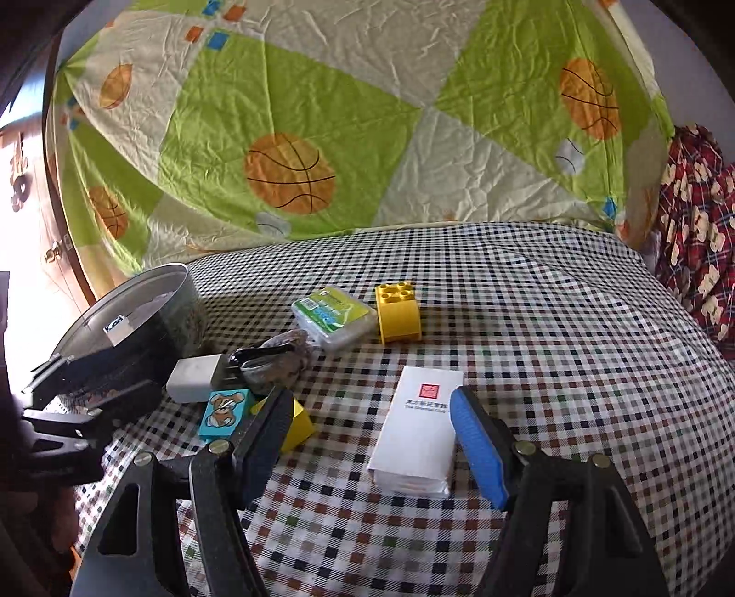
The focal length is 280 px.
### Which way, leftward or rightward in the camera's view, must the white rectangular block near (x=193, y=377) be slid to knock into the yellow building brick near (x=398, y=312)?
rightward

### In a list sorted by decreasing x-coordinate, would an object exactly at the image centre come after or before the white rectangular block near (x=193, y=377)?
before

